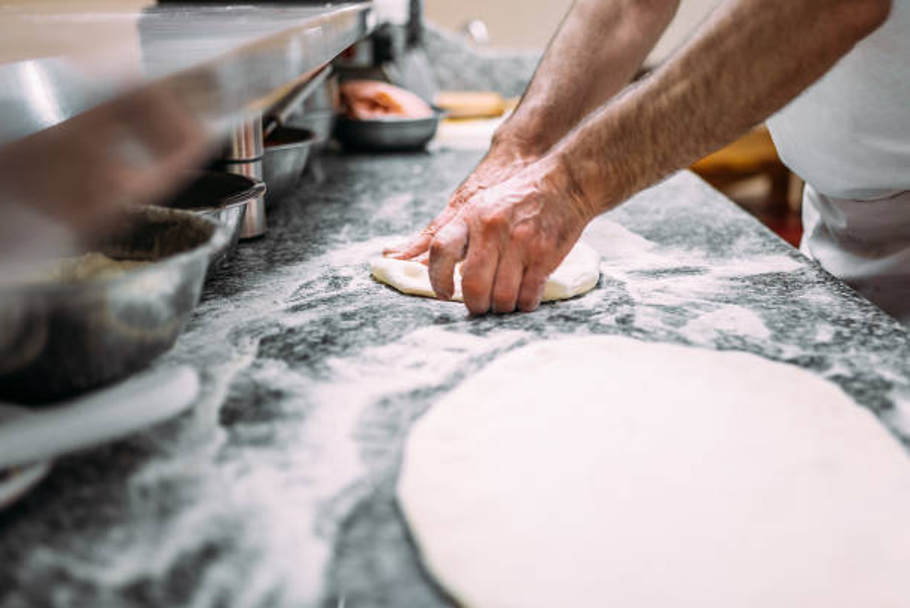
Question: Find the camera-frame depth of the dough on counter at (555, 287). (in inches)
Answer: 39.4 in

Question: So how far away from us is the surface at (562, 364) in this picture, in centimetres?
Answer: 87.9 cm

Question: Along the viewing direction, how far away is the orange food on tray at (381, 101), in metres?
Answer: 1.669 m

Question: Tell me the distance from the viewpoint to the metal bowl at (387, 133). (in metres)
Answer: 1.608 m

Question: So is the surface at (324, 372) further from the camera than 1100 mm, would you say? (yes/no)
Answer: No

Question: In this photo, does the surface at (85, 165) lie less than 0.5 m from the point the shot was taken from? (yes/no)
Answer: No

